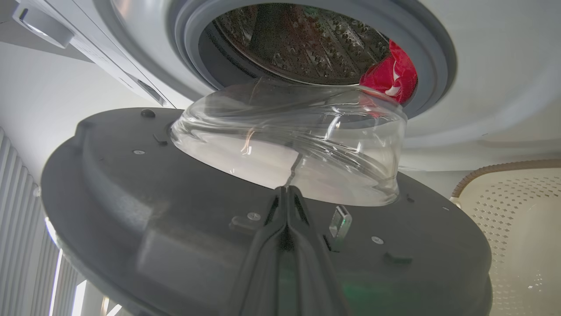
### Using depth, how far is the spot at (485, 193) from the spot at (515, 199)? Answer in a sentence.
The distance separating the spot at (485, 193) and the spot at (515, 199) is roughly 38 mm.

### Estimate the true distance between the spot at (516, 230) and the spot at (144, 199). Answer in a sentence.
Taking depth into account, the spot at (516, 230) and the spot at (144, 199) are 482 mm apart.

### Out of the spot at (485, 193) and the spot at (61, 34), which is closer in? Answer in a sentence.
Weighing the spot at (485, 193) against the spot at (61, 34) for camera distance, the nearer is the spot at (61, 34).

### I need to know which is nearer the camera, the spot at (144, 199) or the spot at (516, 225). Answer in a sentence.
Looking at the spot at (144, 199) and the spot at (516, 225), the camera sits closer to the spot at (144, 199).

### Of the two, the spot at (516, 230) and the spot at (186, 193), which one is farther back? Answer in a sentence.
Looking at the spot at (516, 230) and the spot at (186, 193), the one further back is the spot at (516, 230).

